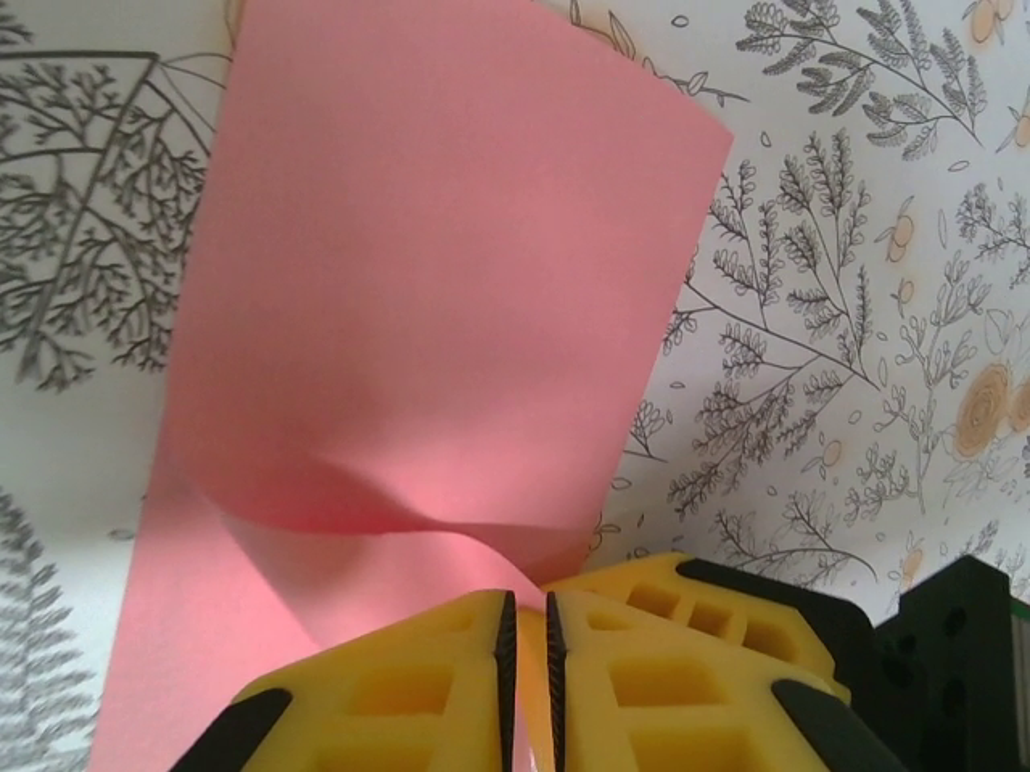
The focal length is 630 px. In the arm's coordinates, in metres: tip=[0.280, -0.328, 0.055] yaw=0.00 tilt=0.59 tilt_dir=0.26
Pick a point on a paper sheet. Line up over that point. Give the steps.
Paper sheet: at (678, 39)
Where the gripper would land: (424, 510)
Offset right in the image ≈ 0.060 m
Offset up in the image ≈ 0.089 m
Image right, in the arm's axes = (cos(yaw), sin(yaw)) = (cos(0.00), sin(0.00)) = (1.000, 0.000)
Image up, in the arm's axes = (-sin(yaw), cos(yaw)) = (0.000, 1.000)
Move = offset right × image right + offset up × image up = 0.060 × (1.000, 0.000) + 0.089 × (0.000, 1.000) = (0.060, 0.089) m
Goal = tip + move = (0.280, -0.328) + (0.060, 0.089) = (0.340, -0.239) m
Length of the move = √(0.060² + 0.089²) = 0.107 m
Lined up before moving (within 0.02 m)? 0.107 ≥ 0.02, so no
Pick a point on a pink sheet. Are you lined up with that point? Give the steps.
Pink sheet: at (456, 200)
Where the gripper would land: (424, 510)
Offset right in the image ≈ 0.009 m
Offset up in the image ≈ 0.059 m
Image right, in the arm's axes = (cos(yaw), sin(yaw)) = (cos(0.00), sin(0.00)) = (1.000, 0.000)
Image up, in the arm's axes = (-sin(yaw), cos(yaw)) = (0.000, 1.000)
Move = offset right × image right + offset up × image up = 0.009 × (1.000, 0.000) + 0.059 × (0.000, 1.000) = (0.009, 0.059) m
Goal = tip + move = (0.280, -0.328) + (0.009, 0.059) = (0.289, -0.269) m
Length of the move = √(0.009² + 0.059²) = 0.060 m
Lined up (within 0.02 m)? 0.060 ≥ 0.02, so no
